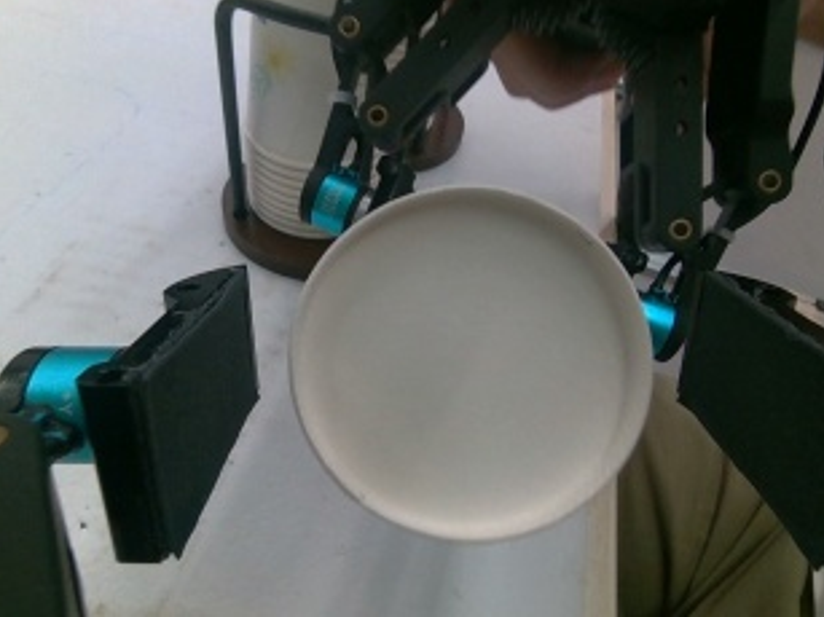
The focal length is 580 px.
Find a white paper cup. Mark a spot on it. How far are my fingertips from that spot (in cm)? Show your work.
Where the fingertips would meet: at (465, 333), depth ≈ 11.4 cm
White paper cup: at (473, 363), depth ≈ 11.8 cm
Forward = object depth - fingertip depth = 11.8 - 11.4 = 0.4 cm
Right of the fingertips ≈ 0.2 cm
Down from the fingertips ≈ 0.6 cm
Straight-line distance = sqrt(forward^2 + right^2 + down^2) = sqrt(0.4^2 + 0.2^2 + 0.6^2) = 0.7 cm
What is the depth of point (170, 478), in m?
0.077
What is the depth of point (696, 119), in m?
0.132
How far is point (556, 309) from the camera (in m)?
0.115
